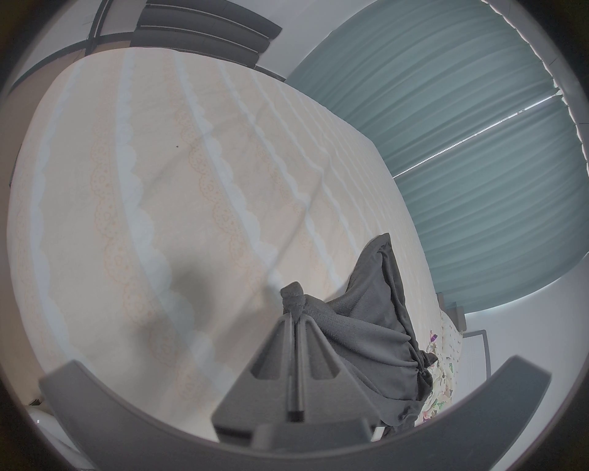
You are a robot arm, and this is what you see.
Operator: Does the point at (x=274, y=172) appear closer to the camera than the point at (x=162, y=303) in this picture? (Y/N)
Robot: N
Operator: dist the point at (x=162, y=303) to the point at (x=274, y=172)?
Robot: About 160 millimeters
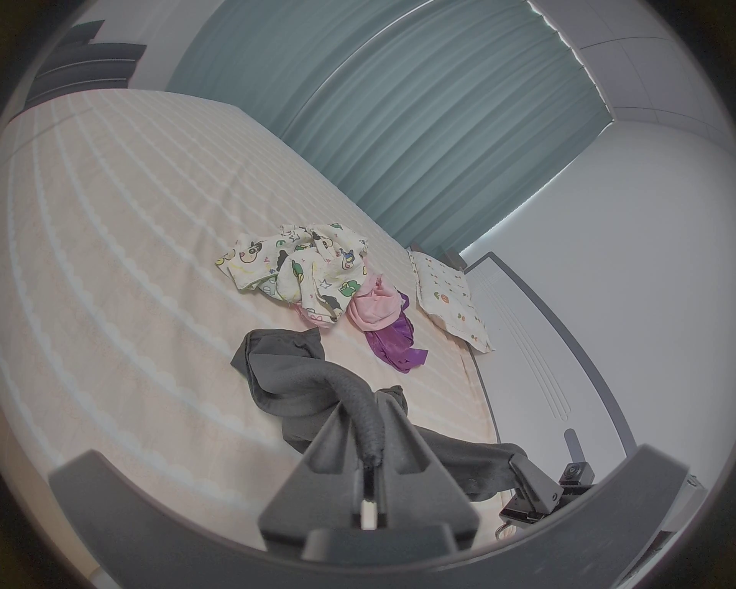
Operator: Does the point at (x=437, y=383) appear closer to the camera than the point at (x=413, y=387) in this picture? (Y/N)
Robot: N
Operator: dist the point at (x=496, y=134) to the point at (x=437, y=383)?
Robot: About 1707 millimeters
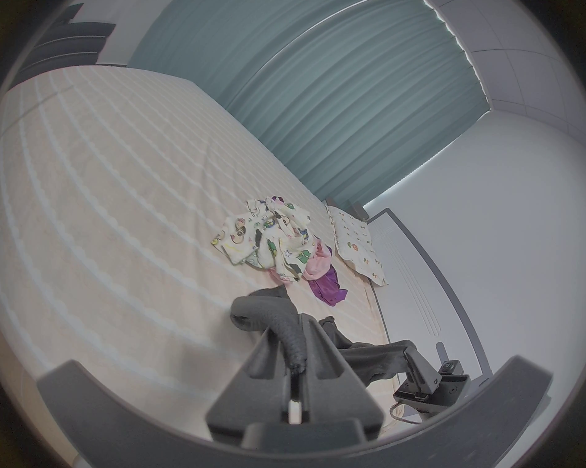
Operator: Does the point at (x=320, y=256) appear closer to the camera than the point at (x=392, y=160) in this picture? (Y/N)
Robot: Y
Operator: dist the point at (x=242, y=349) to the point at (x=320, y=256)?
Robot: About 336 millimeters
